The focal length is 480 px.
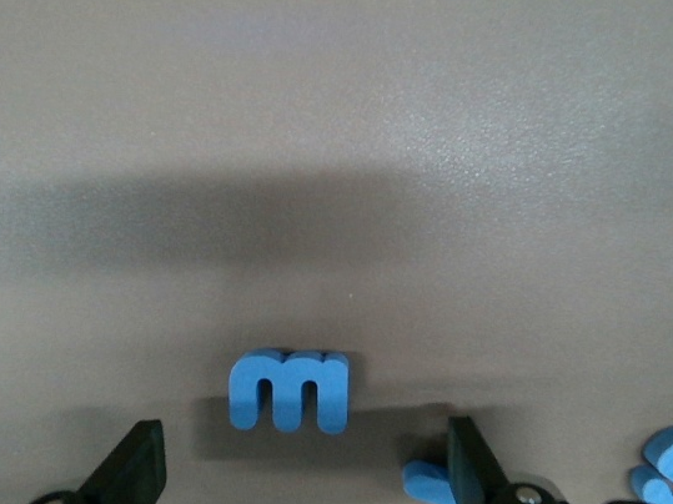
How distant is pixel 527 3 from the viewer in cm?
13.6

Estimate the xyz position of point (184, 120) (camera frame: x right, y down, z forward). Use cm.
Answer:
(-4.5, -3.9, 14.4)

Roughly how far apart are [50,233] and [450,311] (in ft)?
0.413

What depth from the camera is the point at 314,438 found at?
0.154 meters

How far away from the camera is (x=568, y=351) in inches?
5.80

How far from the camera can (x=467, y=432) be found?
0.442 feet

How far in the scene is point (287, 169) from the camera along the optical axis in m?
0.144

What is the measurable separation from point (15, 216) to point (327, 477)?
0.422 ft

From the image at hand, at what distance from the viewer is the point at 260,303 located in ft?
0.491

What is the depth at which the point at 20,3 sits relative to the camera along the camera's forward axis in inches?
5.57

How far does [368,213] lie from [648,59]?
0.091 m

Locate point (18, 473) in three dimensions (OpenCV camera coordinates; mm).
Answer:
(-106, 74, 160)

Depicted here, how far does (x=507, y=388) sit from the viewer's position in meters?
0.150

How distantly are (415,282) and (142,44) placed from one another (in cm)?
10.7

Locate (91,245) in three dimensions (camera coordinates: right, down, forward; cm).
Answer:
(-7.6, -0.2, 14.9)

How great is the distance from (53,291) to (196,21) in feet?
0.309

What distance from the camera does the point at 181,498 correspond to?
159 mm

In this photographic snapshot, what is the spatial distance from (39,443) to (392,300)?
0.126 m
